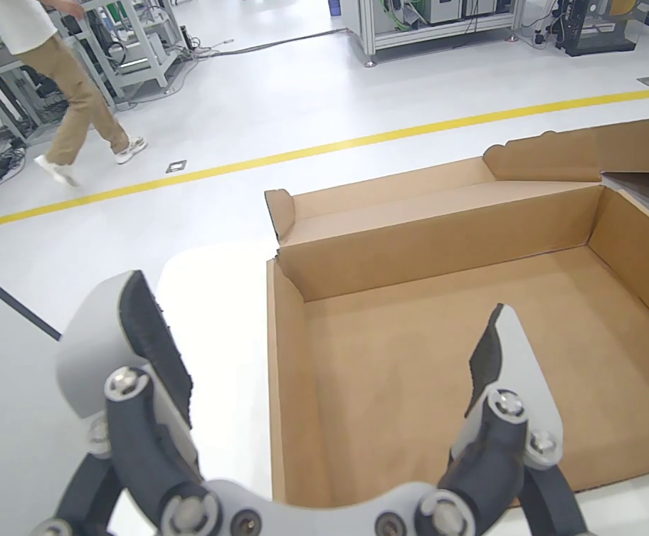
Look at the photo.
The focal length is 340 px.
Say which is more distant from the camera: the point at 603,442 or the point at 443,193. My answer is the point at 443,193.
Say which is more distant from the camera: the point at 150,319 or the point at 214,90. My answer is the point at 214,90.
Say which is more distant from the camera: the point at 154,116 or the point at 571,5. My answer is the point at 154,116.
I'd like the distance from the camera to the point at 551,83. The point at 551,83 sits about 2.18 m away.
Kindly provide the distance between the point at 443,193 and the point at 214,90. Best guess: 3.22 m.
